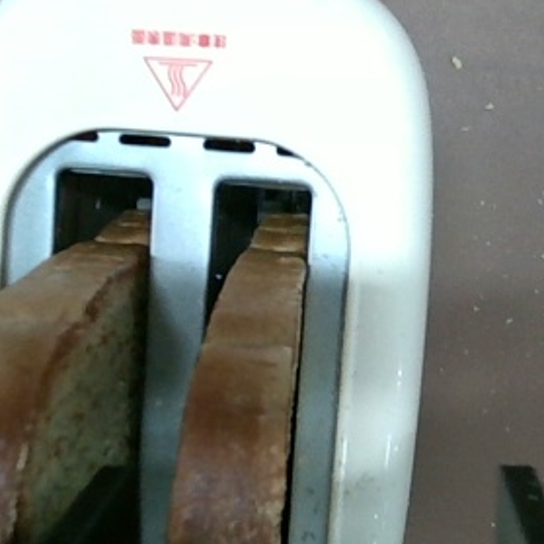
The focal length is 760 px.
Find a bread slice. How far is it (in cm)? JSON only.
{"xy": [231, 482], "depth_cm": 12.3}
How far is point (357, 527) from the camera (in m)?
0.196
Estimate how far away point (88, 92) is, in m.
0.190
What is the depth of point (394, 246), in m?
0.195
